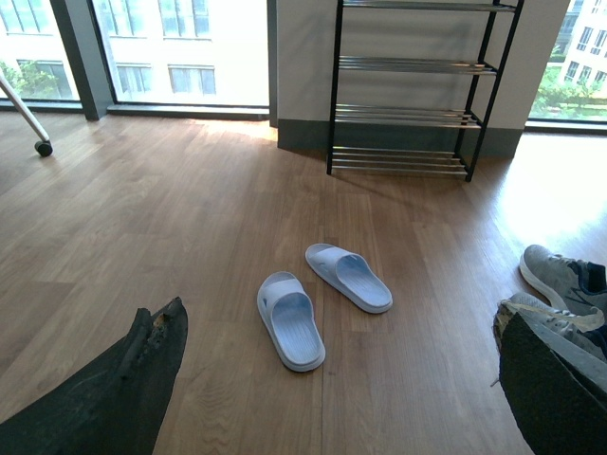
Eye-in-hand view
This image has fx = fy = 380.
the slides width across (mm) = 92
the slides z distance from camera (mm) = 723
